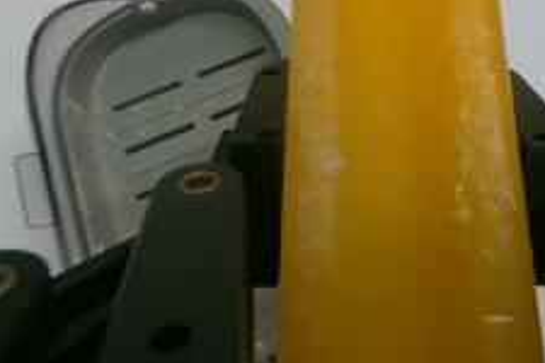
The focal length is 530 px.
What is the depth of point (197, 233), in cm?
6.7
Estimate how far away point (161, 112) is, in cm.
18.0
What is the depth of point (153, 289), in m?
0.058
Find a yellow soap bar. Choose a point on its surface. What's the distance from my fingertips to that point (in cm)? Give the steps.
Where the fingertips would meet: pixel (372, 91), depth ≈ 10.8 cm
Yellow soap bar: pixel (408, 323), depth ≈ 6.7 cm
Ahead = object depth − fingertip depth = 6.7 − 10.8 = -4.1 cm
Right of the fingertips ≈ 0.3 cm
Down from the fingertips ≈ 3.1 cm
Total distance = √(ahead² + right² + down²) = √((-4.1)² + 0.3² + 3.1²) = 5.1 cm
